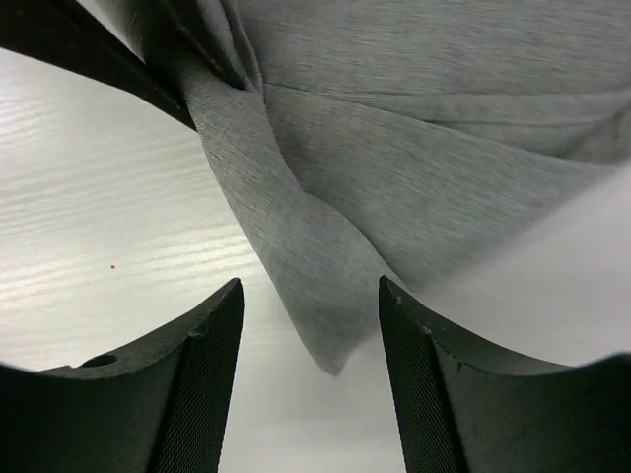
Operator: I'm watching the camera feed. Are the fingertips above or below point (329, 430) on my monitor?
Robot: above
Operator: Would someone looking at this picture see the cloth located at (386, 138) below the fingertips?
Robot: no
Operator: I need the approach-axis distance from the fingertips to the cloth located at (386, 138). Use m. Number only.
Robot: 0.063
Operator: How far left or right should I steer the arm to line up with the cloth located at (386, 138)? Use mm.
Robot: right: 35
